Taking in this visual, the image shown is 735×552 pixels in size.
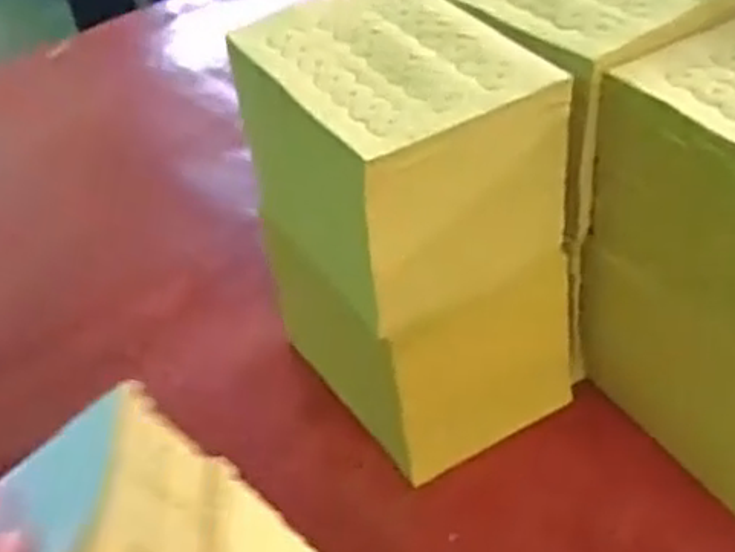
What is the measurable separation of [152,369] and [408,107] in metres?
0.294

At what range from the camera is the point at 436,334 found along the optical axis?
0.517m

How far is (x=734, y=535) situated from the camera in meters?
0.504

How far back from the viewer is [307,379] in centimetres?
63.7

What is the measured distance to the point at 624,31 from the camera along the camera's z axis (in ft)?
1.629

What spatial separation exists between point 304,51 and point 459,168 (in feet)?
0.377

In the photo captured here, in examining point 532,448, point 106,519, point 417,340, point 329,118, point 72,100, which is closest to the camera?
point 106,519

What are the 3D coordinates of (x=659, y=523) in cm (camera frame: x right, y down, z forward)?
(15.6, 13.2, 51.6)

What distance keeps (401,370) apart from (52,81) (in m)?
0.654

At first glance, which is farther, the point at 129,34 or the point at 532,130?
the point at 129,34

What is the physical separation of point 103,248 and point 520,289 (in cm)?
39.3

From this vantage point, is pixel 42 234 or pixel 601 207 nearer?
pixel 601 207

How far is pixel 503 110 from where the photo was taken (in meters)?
0.458

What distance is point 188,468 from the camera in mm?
324

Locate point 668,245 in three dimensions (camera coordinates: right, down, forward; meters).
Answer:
(0.152, -0.015, 0.490)

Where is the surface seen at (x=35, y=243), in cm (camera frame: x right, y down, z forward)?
(-26.6, -2.6, 80.5)

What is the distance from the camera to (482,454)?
0.575 meters

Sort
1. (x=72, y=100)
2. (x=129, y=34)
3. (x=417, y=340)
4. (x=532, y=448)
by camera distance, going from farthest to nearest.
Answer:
1. (x=129, y=34)
2. (x=72, y=100)
3. (x=532, y=448)
4. (x=417, y=340)

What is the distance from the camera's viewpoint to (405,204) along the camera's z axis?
0.466m

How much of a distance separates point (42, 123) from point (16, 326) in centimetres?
27.7

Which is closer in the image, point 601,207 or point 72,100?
point 601,207

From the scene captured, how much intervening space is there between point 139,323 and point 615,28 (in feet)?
1.295

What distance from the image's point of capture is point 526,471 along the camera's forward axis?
561mm
